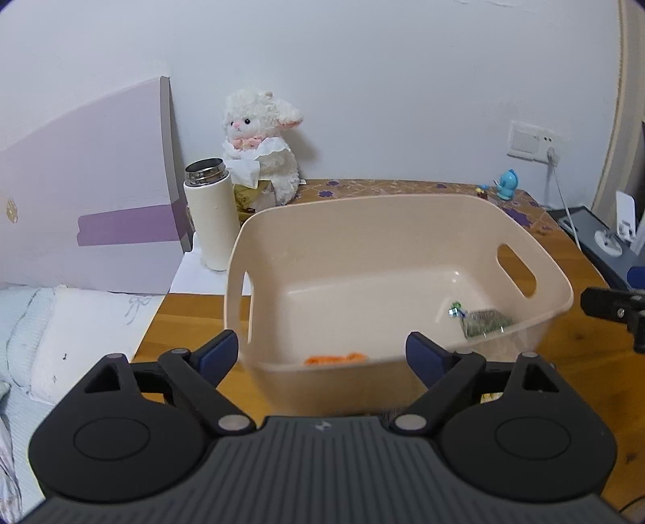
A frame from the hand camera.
Operator: Distance of the surface at [81, 298] relative to the surface at [244, 18]? (in cm)
Robot: Approx. 90 centimetres.
Operator: In the actual world, the surface at [463, 362] is how far from the beige plastic bin at [363, 225]? (in cm)
Robot: Approx. 27 centimetres.
Operator: Find the white plush lamb and give the pixel.
Robot: [262, 145]
Operator: am i right that the surface at [137, 467] is further from camera than the surface at [400, 96]
Return a boolean.
Robot: False
Operator: Can the camera see the white thermos right now? Return a boolean.
Robot: True
